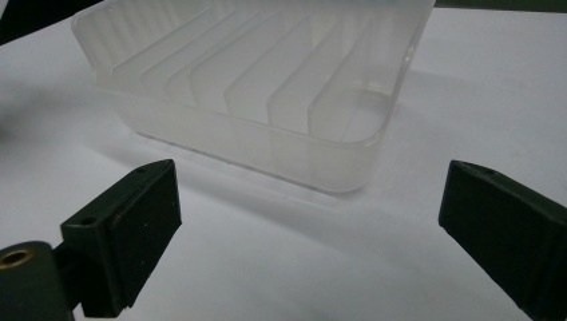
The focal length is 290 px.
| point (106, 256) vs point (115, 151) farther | point (115, 151) |
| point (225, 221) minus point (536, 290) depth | 11.7 cm |
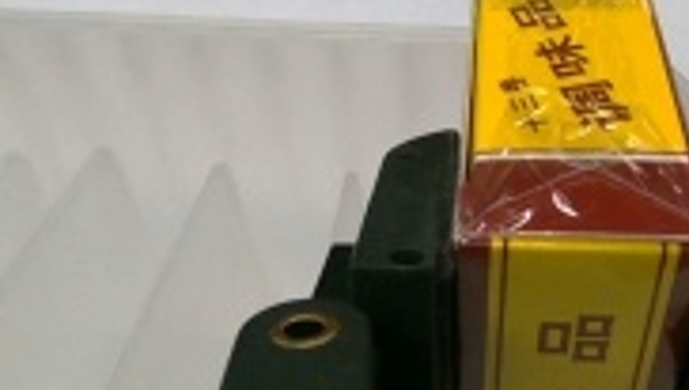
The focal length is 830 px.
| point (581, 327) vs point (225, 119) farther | point (225, 119) |
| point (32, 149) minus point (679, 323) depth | 11.9 cm |
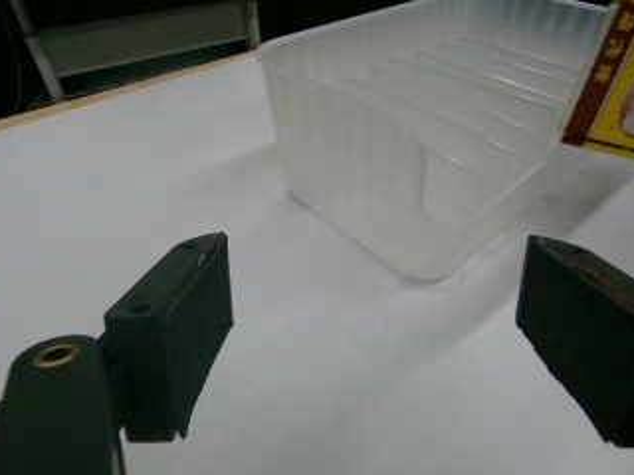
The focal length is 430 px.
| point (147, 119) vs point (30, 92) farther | point (30, 92) |
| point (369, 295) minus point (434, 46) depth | -10.1 cm |
